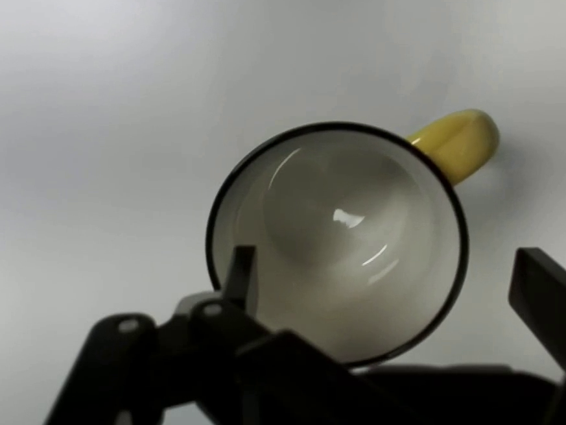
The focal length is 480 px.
Q1. Work out how far the spot at pixel (387, 320) is from the camera's viewpoint. Tell me briefly.
A1. Roughly 20.9 centimeters.

Q2. How far off is the spot at pixel (188, 86) from the spot at pixel (377, 276)? Tell me briefly.
A2. 14.4 centimeters

Q3. If you measured straight from the spot at pixel (387, 320) to the spot at pixel (375, 7) with a ruler, what would you get? Tell me briefly.
A3. Estimated: 15.8 centimeters.

Q4. How far is the spot at pixel (377, 276) from where the picture was taken? Answer in a sentence.
A4. That's 24.2 centimeters.

Q5. Which of the spot at pixel (375, 7) and the spot at pixel (471, 332) is the camera farther from? Tell me briefly.
A5. Probably the spot at pixel (471, 332).

